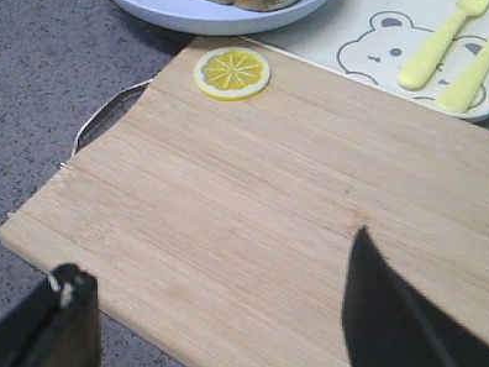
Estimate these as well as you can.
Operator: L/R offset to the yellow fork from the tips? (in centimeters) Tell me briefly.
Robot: Estimate: 19.1 centimetres to the right.
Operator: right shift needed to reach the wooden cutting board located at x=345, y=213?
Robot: yes
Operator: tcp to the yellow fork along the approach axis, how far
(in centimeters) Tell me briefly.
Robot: Roughly 40.3 centimetres ahead of the tips.
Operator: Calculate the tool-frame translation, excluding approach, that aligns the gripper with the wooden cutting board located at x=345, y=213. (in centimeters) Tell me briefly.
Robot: Shift 8.2 centimetres to the right and 10.5 centimetres down.
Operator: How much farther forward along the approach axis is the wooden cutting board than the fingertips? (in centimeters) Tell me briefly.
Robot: 23.8 centimetres in the pointing direction.
